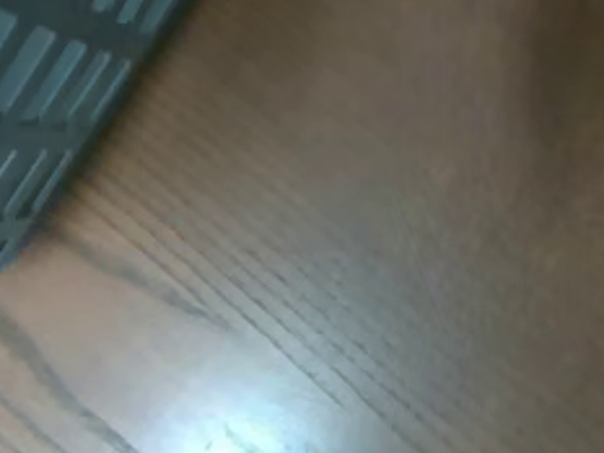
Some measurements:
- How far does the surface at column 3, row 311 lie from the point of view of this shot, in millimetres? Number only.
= 345
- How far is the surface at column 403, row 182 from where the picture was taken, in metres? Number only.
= 0.320
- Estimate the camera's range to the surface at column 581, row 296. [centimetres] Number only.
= 31.1
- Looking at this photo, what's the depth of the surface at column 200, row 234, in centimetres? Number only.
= 33.3
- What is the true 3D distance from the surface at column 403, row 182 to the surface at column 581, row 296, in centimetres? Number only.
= 8.1
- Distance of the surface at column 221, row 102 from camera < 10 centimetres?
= nope
